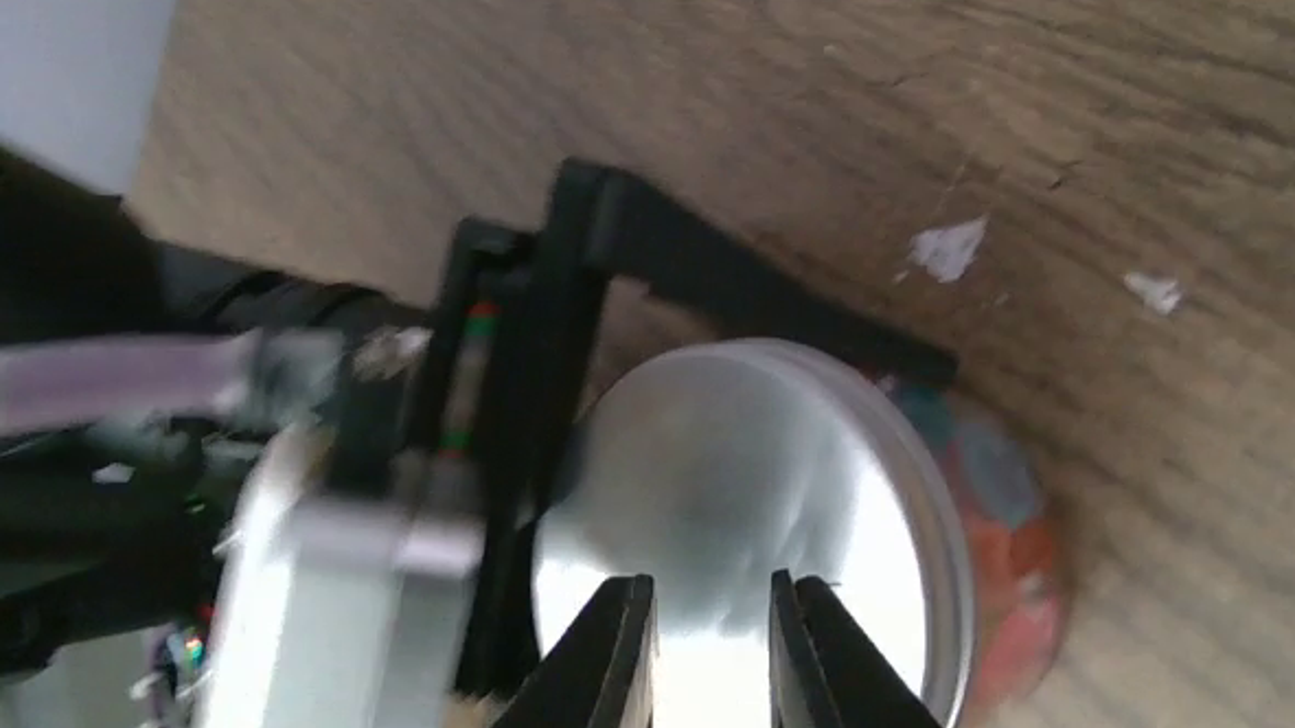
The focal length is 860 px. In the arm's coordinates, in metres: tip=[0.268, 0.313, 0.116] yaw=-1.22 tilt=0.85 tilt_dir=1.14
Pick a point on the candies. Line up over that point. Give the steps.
Candies: pixel (1013, 549)
Where the gripper would land: (873, 578)
Gap right in the picture: about 0.005 m
Gap up in the picture: about -0.001 m
Picture right, in the arm's axes = (cos(yaw), sin(yaw)) = (cos(-1.22), sin(-1.22)) = (0.344, -0.939)
Picture up, in the arm's axes = (-sin(yaw), cos(yaw)) = (0.939, 0.344)
Move = gap right * picture right + gap up * picture up = 0.005 * (0.344, -0.939) + (-0.001) * (0.939, 0.344) = (0.001, -0.005) m
Goal = tip + move = (0.268, 0.313) + (0.001, -0.005) = (0.269, 0.308) m
Length of the move = sqrt(0.001^2 + (-0.005)^2) = 0.005 m
Lined up to begin with (within 0.02 m)? 0.005 < 0.02, so yes
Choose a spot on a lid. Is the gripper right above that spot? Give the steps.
Lid: pixel (735, 494)
Where the gripper would land: (873, 578)
Gap right in the picture: about -0.025 m
Gap up in the picture: about 0.010 m
Picture right, in the arm's axes = (cos(yaw), sin(yaw)) = (cos(-1.22), sin(-1.22)) = (0.344, -0.939)
Picture up, in the arm's axes = (-sin(yaw), cos(yaw)) = (0.939, 0.344)
Move = gap right * picture right + gap up * picture up = -0.025 * (0.344, -0.939) + 0.010 * (0.939, 0.344) = (0.001, 0.027) m
Goal = tip + move = (0.268, 0.313) + (0.001, 0.027) = (0.269, 0.340) m
Length of the move = sqrt(0.001^2 + 0.027^2) = 0.027 m
Lined up (within 0.02 m)? 0.027 >= 0.02, so no
